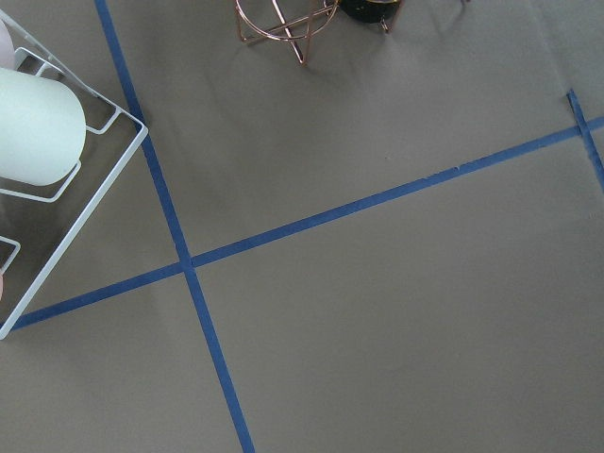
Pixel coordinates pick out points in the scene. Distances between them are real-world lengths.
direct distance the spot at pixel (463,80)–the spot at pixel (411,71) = 5 cm
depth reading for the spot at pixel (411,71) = 42 cm
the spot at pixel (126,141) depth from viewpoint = 40 cm
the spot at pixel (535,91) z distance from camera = 43 cm
